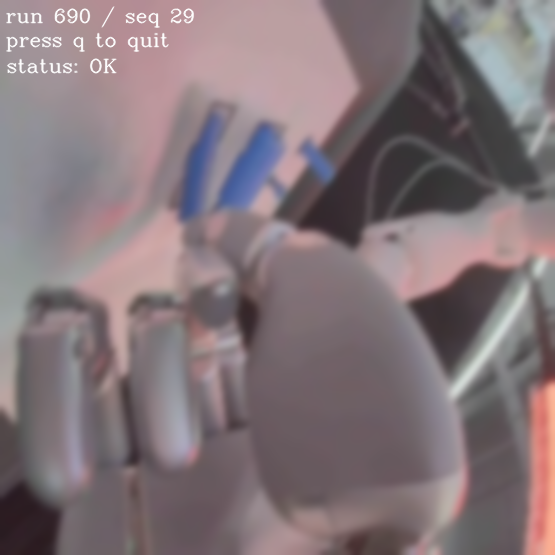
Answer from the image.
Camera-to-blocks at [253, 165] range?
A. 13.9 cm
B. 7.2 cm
A
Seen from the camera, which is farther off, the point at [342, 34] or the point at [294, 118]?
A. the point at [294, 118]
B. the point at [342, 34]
A
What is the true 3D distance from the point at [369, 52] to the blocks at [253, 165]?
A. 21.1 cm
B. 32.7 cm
A
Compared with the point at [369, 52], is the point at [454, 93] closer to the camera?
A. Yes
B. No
B
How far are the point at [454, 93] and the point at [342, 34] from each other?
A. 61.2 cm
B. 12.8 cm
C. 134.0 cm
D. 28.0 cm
A
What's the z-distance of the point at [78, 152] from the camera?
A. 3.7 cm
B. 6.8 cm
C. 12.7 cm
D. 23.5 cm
B
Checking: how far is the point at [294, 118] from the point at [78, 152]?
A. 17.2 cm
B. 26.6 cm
A
